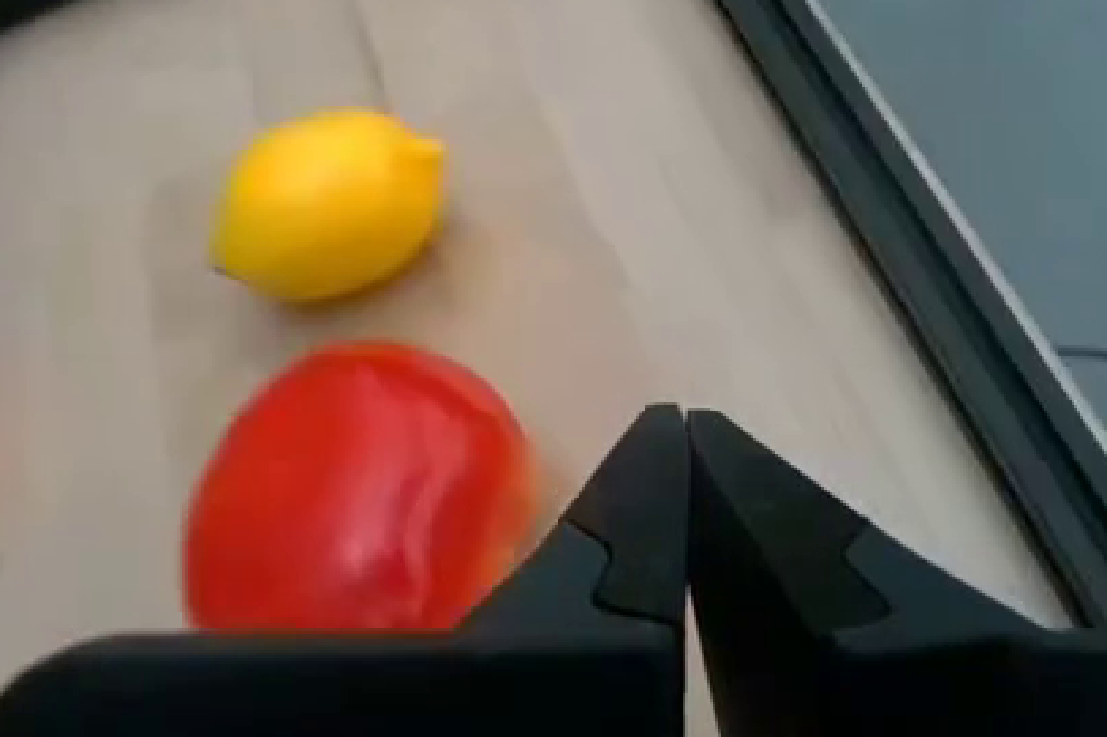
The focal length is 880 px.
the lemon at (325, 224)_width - 6 cm.
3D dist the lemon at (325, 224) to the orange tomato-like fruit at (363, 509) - 9 cm.
